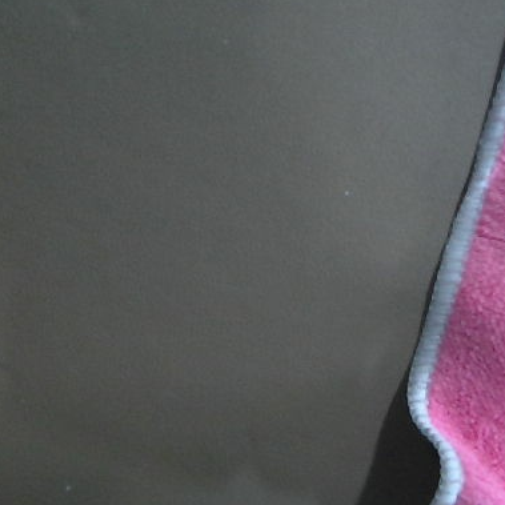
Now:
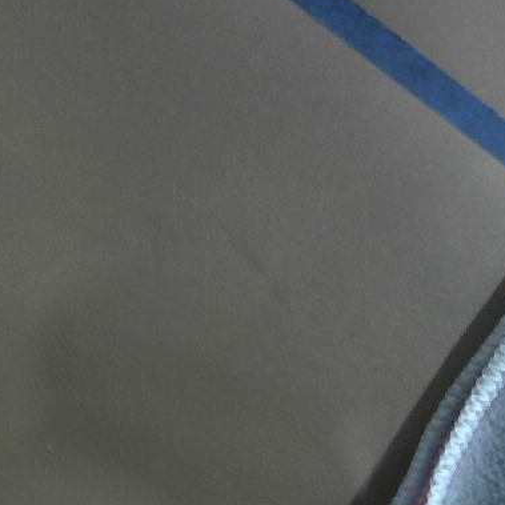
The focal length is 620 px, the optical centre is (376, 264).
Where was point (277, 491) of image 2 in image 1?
[430, 55]
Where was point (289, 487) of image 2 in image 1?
[440, 49]
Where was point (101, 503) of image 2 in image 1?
[284, 100]
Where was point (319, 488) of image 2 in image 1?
[466, 45]
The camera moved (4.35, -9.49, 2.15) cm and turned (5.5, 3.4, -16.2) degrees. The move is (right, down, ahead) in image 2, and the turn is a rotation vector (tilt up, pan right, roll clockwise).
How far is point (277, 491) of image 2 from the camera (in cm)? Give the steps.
Match in image 1: (430, 55)
Lens distortion: small
Without the rotation = (430, 55) rotated by (-5.5, -3.4, 16.2) degrees = (439, 137)
Shift in y = 137 - 491 = -354 px
Pixels from centre = 137 - 264 = -127 px
Depth = (focal length · move down - pixels from centre · move ahead) / shift = (620 · (-9.49) - (-127) · 2.15) / (-354) = (-5883.8 - (-273.05)) / (-354) = -5610.75 / (-354) = 15.8 cm
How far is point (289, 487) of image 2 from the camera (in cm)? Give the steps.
Match in image 1: (440, 49)
Lens distortion: small
Without the rotation = (440, 49) rotated by (-5.5, -3.4, 16.2) degrees = (450, 134)
Shift in y = 134 - 487 = -353 px
Pixels from centre = 134 - 264 = -130 px
Depth = (focal length · move down - pixels from centre · move ahead) / shift = (620 · (-9.49) - (-130) · 2.15) / (-353) = (-5883.8 - (-279.5)) / (-353) = -5604.3 / (-353) = 15.9 cm
